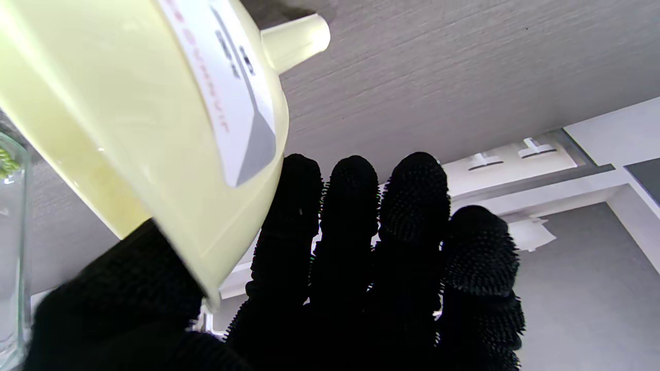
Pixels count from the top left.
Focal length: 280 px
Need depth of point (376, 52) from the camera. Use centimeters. 16.1 centimeters
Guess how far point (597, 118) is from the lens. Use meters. 0.372 meters
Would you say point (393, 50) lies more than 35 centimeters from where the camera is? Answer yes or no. no
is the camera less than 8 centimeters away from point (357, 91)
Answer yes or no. no
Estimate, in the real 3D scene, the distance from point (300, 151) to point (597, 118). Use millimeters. 410 millimeters
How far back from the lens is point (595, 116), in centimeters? 35.1 centimeters
